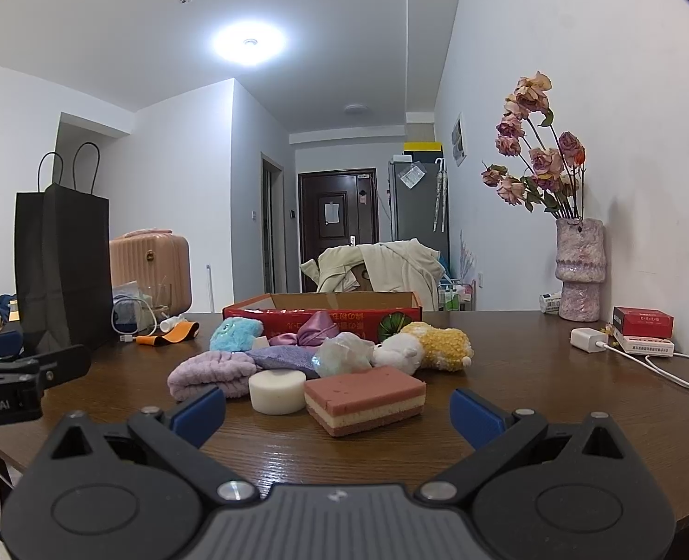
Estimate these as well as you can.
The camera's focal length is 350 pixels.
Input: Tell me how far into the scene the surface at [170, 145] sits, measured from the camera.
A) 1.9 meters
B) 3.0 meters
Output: B)
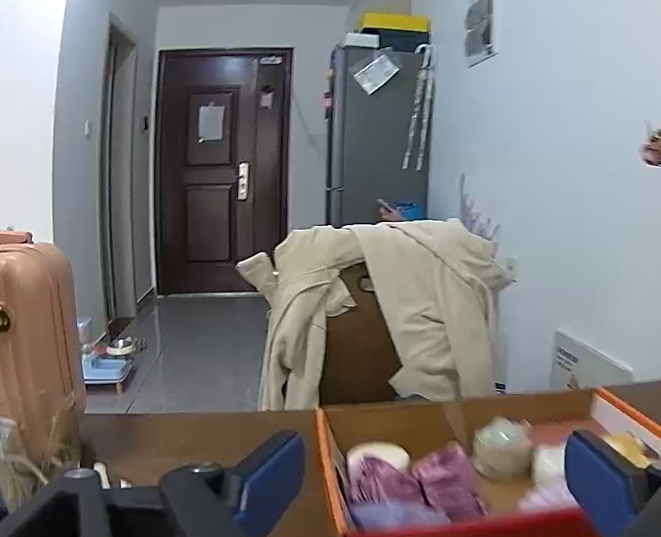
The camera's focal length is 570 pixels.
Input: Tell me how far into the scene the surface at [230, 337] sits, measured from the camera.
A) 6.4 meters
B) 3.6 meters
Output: B)
